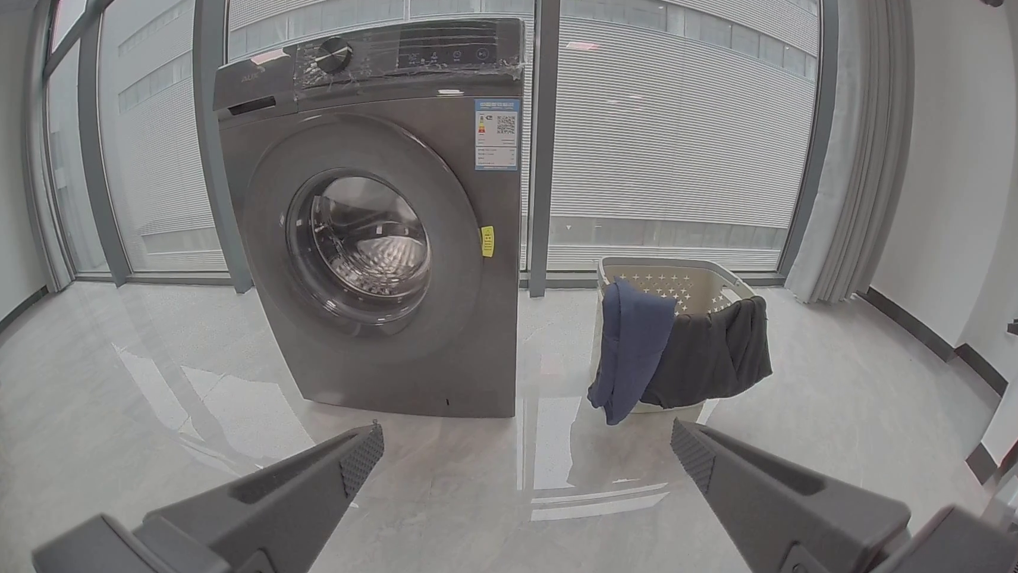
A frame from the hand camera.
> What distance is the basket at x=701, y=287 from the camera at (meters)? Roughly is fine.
0.83 meters
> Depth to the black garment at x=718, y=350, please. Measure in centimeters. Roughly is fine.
60 centimeters
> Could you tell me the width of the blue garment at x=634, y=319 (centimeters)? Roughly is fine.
12 centimeters
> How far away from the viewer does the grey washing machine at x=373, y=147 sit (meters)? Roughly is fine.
0.45 meters
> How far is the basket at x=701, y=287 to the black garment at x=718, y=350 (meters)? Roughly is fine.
0.29 meters
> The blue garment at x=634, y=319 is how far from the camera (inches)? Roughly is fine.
22 inches
